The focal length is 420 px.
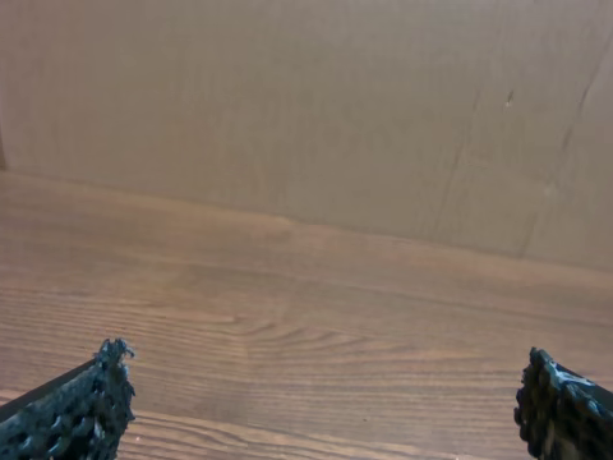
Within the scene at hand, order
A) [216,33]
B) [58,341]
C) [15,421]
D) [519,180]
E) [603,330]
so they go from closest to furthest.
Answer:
[15,421]
[58,341]
[603,330]
[216,33]
[519,180]

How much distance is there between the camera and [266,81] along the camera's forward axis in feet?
1.887

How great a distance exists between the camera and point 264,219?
636 millimetres

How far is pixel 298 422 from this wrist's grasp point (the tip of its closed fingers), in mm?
253

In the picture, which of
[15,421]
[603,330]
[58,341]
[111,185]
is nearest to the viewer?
[15,421]

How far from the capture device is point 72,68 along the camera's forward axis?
1.955ft

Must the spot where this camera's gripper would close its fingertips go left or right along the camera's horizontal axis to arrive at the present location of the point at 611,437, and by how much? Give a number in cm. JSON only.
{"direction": "right", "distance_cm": 4.5}

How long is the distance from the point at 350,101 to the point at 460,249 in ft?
0.926

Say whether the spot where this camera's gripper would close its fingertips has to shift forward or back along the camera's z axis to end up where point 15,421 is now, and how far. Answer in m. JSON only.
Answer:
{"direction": "back", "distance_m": 0.029}

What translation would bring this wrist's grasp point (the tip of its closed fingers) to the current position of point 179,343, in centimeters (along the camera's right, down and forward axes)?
(-11.9, 6.8, 28.5)

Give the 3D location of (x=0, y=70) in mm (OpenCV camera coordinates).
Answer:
(-431, -225, 608)

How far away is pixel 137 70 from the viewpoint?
1.928 feet

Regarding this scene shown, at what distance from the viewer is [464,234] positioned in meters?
0.638

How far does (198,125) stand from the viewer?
2.004 feet

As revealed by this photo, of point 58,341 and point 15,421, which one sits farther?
point 58,341

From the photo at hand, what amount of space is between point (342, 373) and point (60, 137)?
1.806 ft

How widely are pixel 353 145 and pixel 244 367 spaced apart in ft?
1.179

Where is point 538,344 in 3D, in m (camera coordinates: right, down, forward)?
(0.258, 0.127, 0.443)

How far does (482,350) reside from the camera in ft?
1.387

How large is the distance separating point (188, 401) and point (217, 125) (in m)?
0.402

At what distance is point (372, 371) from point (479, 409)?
9.8 cm

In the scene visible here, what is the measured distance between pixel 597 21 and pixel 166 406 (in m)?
0.649

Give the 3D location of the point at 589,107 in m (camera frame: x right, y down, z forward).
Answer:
(0.391, -0.169, 0.546)

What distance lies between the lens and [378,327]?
0.437 meters

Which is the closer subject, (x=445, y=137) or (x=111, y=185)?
(x=445, y=137)

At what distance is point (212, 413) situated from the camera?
31.9 centimetres

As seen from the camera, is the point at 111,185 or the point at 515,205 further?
the point at 111,185
